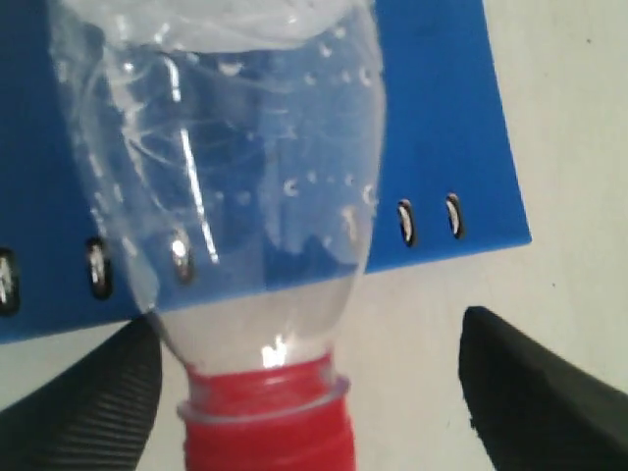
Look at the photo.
After rotating the image 180 degrees, would the red cap at column 278, row 419 be shown lower than the blue binder at column 447, row 147?
No.
If the red cap at column 278, row 419 is struck on the side facing away from the blue binder at column 447, row 147, which way does it get knocked from the camera's view, left or right?
Right.
If a vertical line is drawn on the image halfway between the red cap at column 278, row 419 and the blue binder at column 447, row 147, is the blue binder at column 447, row 147 to its left or right?
Right.
Moving straight from the camera at a steady speed, which of the red cap at column 278, row 419 or the blue binder at column 447, row 147 would be reached later?
The blue binder.
Compared with the blue binder at column 447, row 147, does the red cap at column 278, row 419 have more room between it and the photo's bottom edge?
No.
